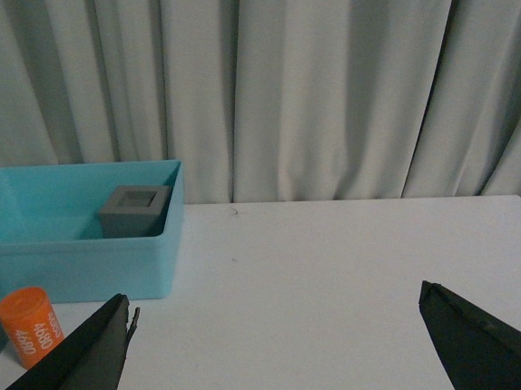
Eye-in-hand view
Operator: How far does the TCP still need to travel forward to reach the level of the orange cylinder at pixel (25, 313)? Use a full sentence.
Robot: The approach depth from the fingertips to the orange cylinder at pixel (25, 313) is about 17.9 centimetres.
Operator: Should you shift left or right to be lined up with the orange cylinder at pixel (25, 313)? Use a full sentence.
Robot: Relative to my fingers, the orange cylinder at pixel (25, 313) is on my left.
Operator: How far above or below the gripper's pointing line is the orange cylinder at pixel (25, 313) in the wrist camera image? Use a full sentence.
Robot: In the eye-in-hand camera, the up/down gap between the gripper's aim and the orange cylinder at pixel (25, 313) is 18.8 centimetres down.
